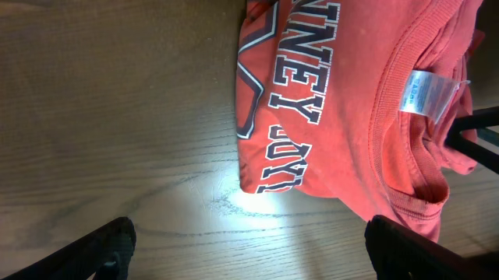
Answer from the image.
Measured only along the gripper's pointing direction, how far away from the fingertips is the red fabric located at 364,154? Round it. 9 centimetres
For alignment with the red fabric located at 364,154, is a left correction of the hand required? no
